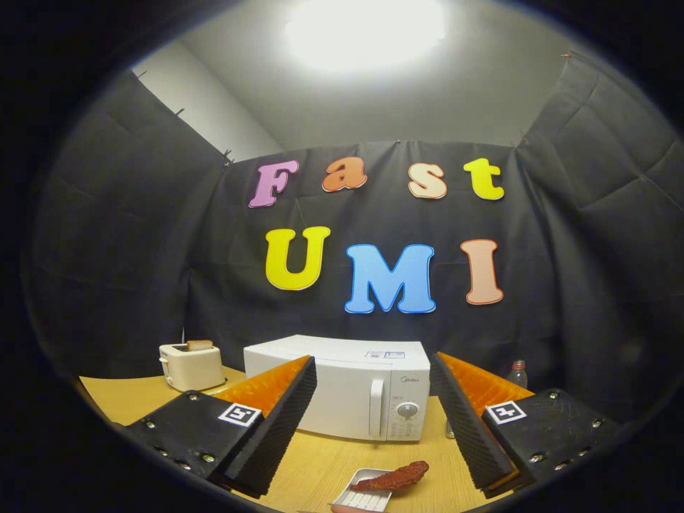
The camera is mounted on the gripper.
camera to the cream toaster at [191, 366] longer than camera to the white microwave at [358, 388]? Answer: Yes.
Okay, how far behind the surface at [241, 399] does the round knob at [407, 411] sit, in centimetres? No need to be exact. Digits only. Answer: 25
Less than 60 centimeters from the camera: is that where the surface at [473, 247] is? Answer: No.
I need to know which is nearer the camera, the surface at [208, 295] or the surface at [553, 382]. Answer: surface at [553, 382]
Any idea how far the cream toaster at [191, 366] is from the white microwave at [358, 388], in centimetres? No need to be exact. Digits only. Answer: 52
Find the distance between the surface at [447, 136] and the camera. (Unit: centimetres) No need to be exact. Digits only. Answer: 206
